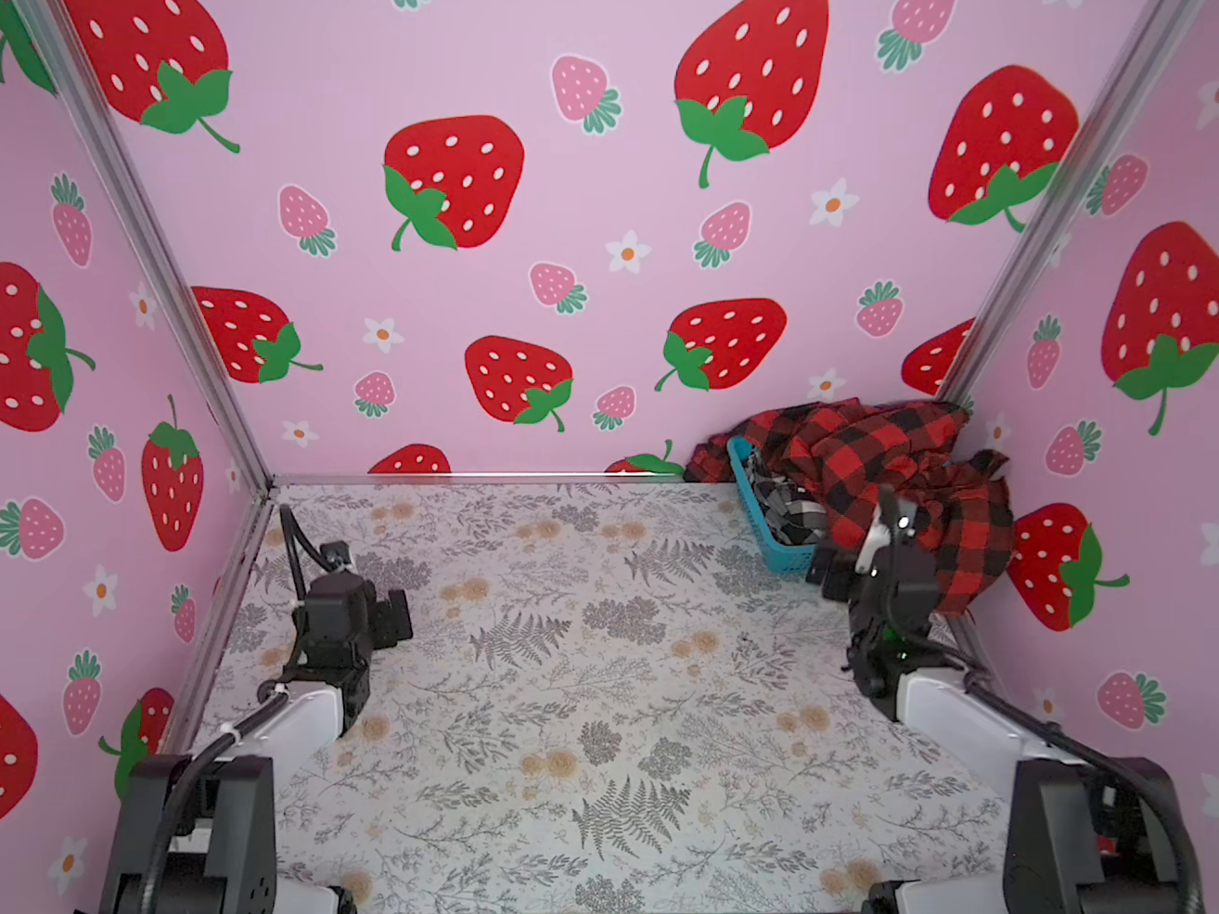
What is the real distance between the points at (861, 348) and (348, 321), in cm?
80.1
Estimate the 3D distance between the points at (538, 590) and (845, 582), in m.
0.461
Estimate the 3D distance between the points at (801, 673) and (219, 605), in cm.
92.8
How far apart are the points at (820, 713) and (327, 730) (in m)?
0.666
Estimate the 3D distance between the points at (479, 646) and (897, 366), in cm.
81.0
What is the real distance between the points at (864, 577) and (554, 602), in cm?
46.0
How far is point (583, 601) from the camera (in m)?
1.069
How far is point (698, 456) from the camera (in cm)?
122.1
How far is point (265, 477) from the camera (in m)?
1.248
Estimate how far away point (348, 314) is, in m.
1.024
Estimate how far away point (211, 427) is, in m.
1.126
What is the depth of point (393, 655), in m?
1.000
